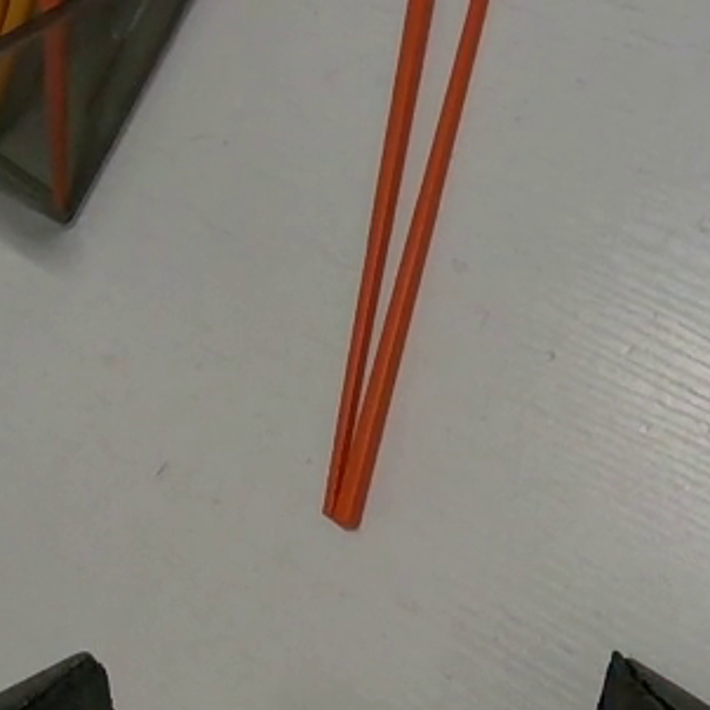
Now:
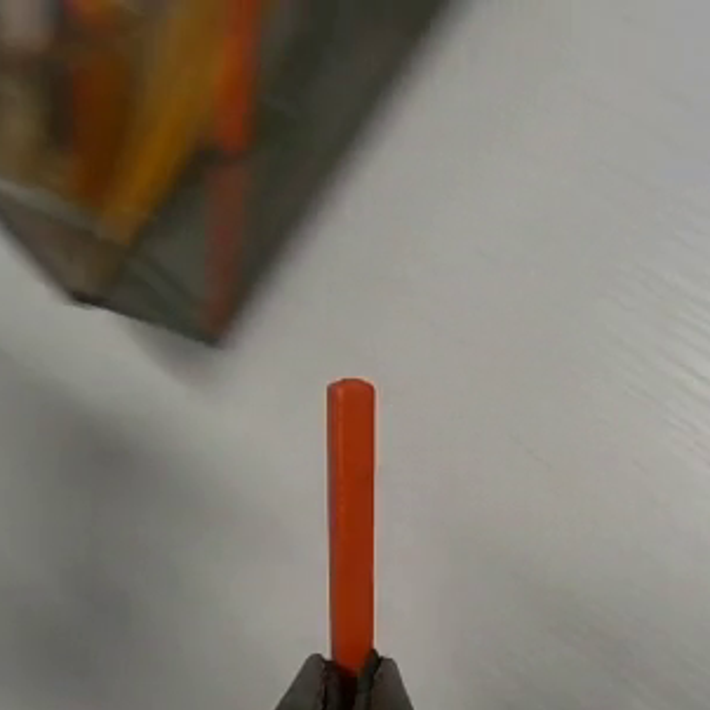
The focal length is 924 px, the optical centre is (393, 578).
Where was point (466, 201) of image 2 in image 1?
[268, 62]
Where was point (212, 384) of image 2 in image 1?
[65, 261]
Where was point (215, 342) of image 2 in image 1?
[67, 221]
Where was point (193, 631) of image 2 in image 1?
[62, 484]
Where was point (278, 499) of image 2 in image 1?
[129, 350]
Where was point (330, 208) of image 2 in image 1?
[156, 89]
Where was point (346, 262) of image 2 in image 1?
[173, 132]
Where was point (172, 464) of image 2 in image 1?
[35, 339]
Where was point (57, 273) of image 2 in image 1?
out of view
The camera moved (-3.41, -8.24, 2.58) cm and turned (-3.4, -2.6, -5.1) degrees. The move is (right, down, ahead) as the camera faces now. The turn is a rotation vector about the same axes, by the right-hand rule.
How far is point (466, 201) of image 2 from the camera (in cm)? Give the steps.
In image 1: (268, 62)
Lens distortion: small
Without the rotation = (268, 62) rotated by (3.4, 2.6, 5.1) degrees = (357, -18)
Disparity in y = -18 − 201 = -219 px
Pixels from centre = -18 − 578 = -596 px
Depth = (focal length × move down − pixels from centre × move ahead) ÷ disparity = (924 × (-8.24) − (-596) × 2.58) ÷ (-219) = (-7613.76 − (-1537.68)) ÷ (-219) = -6076.08 ÷ (-219) = 27.7 cm
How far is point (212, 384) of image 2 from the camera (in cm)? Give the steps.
In image 1: (65, 261)
Lens distortion: small
Without the rotation = (65, 261) rotated by (3.4, 2.6, 5.1) degrees = (136, 177)
Disparity in y = 177 − 384 = -207 px
Pixels from centre = 177 − 578 = -401 px
Depth = (focal length × move down − pixels from centre × move ahead) ÷ disparity = (924 × (-8.24) − (-401) × 2.58) ÷ (-207) = (-7613.76 − (-1034.58)) ÷ (-207) = -6579.18 ÷ (-207) = 31.8 cm
